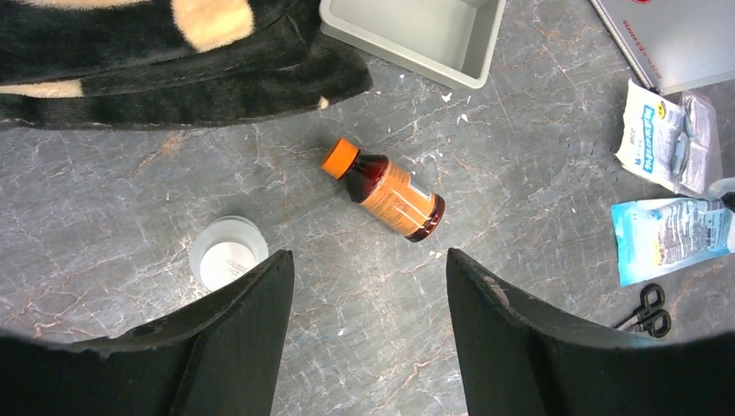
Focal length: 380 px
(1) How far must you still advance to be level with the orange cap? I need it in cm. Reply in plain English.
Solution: The along-axis distance from the fingertips to the orange cap works out to 12.4 cm.
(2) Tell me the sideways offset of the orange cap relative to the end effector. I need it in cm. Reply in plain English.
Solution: The TCP must translate sideways to align with the orange cap, by 2.1 cm to the left.
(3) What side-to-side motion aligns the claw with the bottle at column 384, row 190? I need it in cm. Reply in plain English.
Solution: The lateral move that lines the hand up with the bottle at column 384, row 190 is 1.1 cm to the right.
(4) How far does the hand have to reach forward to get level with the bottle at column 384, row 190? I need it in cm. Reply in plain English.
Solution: The axial distance from the jaws to the bottle at column 384, row 190 is 10.7 cm.
